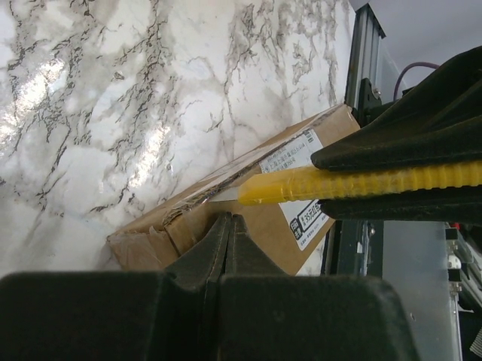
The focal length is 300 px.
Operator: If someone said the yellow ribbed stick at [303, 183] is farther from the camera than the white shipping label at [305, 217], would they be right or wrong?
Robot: wrong
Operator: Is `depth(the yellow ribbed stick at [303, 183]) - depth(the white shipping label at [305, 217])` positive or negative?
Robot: negative
